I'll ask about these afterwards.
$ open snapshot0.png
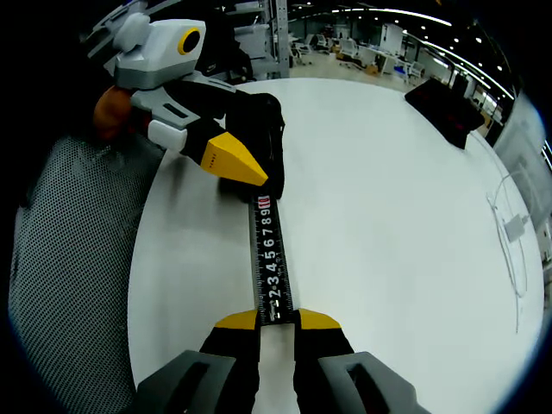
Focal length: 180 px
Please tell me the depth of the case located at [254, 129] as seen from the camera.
152 millimeters
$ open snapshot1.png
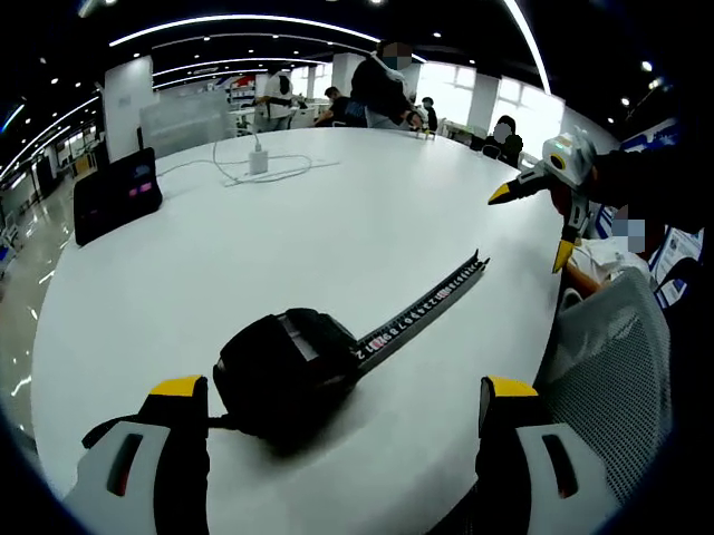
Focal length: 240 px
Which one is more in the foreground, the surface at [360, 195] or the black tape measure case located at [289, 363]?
the black tape measure case located at [289, 363]
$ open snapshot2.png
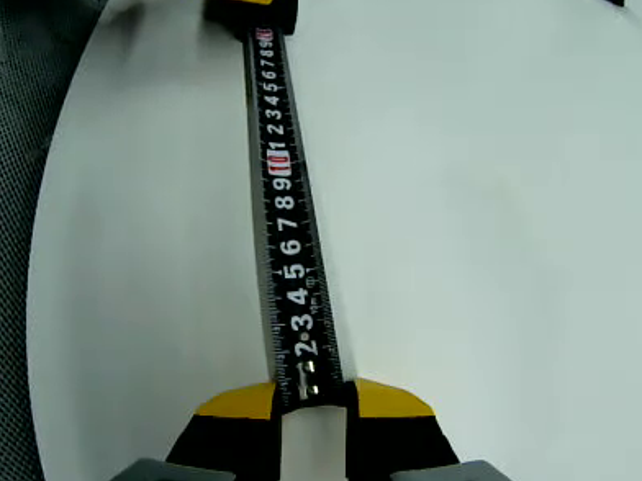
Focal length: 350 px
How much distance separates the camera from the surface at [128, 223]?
153 millimeters
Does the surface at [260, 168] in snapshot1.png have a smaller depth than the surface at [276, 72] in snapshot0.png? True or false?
true
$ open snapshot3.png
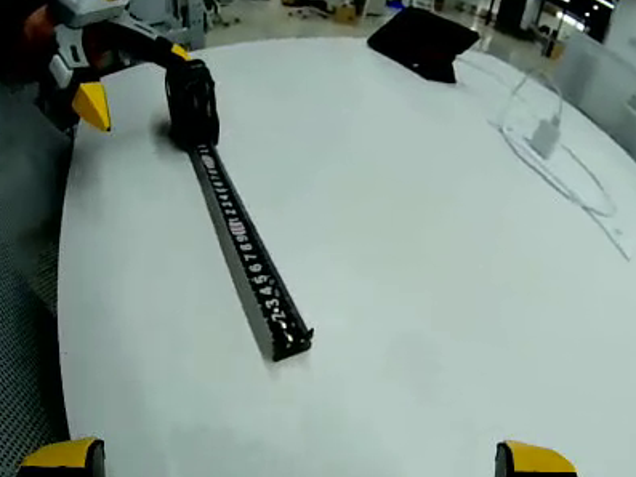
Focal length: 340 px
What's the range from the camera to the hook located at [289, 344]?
183 millimeters
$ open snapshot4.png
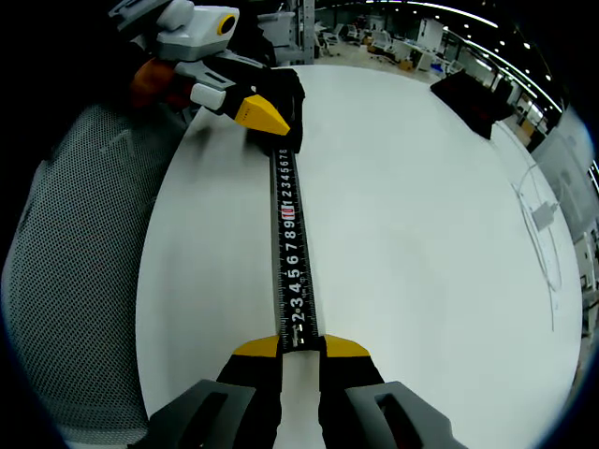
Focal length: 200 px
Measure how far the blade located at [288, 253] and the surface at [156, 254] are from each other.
132 millimeters
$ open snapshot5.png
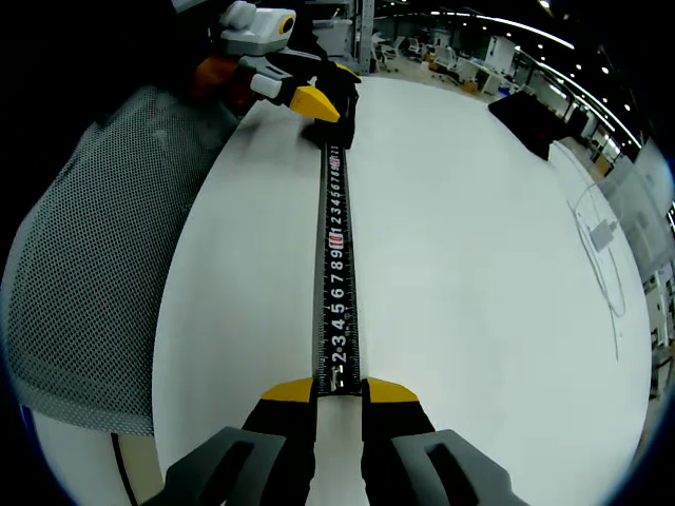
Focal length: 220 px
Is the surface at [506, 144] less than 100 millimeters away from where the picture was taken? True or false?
false
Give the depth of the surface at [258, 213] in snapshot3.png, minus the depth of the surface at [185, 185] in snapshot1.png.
-172 millimeters
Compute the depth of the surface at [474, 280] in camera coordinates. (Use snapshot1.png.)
284 millimeters
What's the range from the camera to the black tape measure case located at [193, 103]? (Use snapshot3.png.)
309 millimeters
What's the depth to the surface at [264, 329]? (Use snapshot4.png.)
127 millimeters
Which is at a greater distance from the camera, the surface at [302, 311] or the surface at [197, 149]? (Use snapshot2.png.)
the surface at [197, 149]
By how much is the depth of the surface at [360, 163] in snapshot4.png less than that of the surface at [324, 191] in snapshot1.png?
250 millimeters
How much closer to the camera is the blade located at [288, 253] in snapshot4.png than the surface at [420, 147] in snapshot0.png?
77 millimeters
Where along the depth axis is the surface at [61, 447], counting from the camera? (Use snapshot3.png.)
73 millimeters
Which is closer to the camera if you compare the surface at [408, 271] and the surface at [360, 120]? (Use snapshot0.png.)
the surface at [408, 271]
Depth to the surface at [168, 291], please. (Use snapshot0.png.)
135 millimeters
